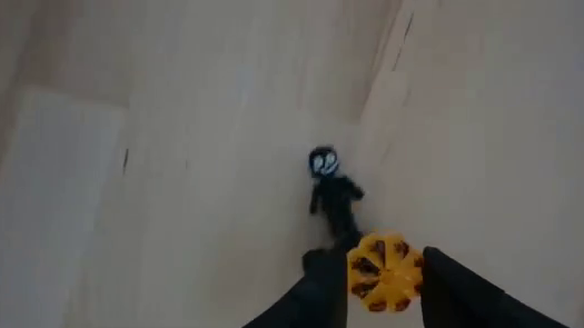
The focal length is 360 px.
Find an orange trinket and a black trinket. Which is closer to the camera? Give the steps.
Orange trinket: pixel (384, 272), depth ≈ 10.2 cm
Black trinket: pixel (334, 197), depth ≈ 14.4 cm
Comparison: 10.2 < 14.4
Closer: orange trinket
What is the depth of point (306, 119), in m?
0.148
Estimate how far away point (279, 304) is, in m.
0.070
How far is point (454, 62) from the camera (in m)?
0.152
